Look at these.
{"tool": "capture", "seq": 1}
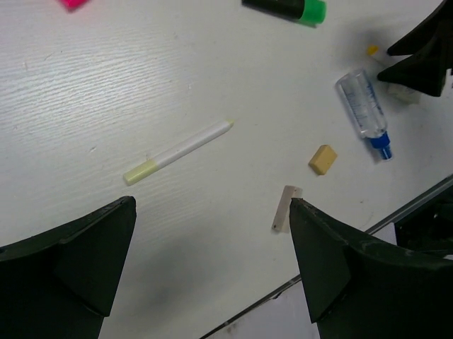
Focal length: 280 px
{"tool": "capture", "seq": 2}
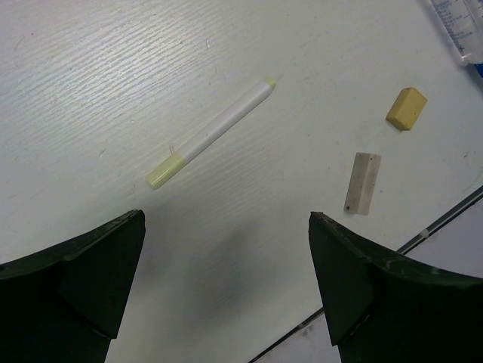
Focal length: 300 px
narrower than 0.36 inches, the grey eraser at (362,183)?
No

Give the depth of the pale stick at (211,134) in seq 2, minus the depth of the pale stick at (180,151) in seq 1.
-1.9 inches

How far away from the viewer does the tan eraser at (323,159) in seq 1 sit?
About 13.5 inches

